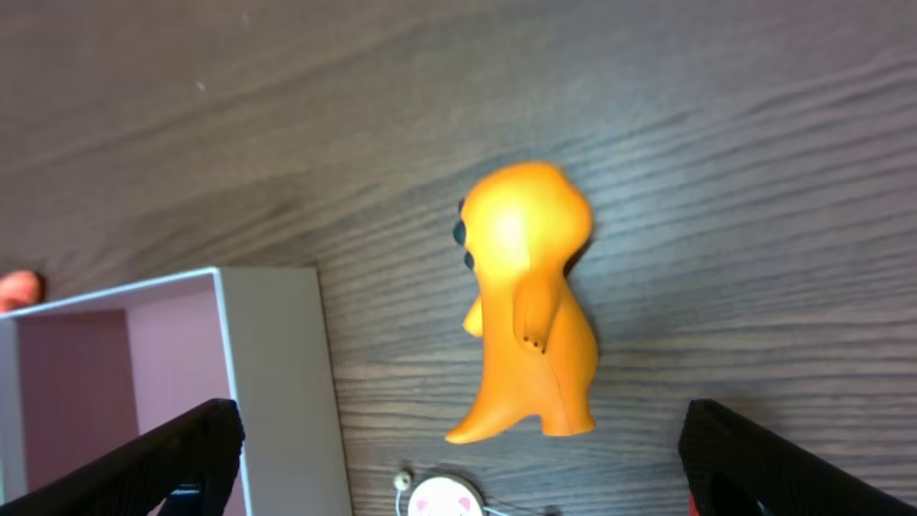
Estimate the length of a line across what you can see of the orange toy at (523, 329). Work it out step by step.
Physical span ~ 12.6 cm
Endpoints: (520, 419), (531, 164)
Span in the image = sqrt((531 - 520)**2 + (419 - 164)**2) = 255 px
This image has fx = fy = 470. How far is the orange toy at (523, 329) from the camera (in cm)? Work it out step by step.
Distance from the camera = focal length * physical span / span in the image = 470 * 12.6 / 255 = 23.2 cm
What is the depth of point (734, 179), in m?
0.25
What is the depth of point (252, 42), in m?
0.35
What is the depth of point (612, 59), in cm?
27.2
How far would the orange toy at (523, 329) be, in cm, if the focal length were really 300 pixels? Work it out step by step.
Distance from the camera = focal length * physical span / span in the image = 300 * 12.6 / 255 = 14.8 cm
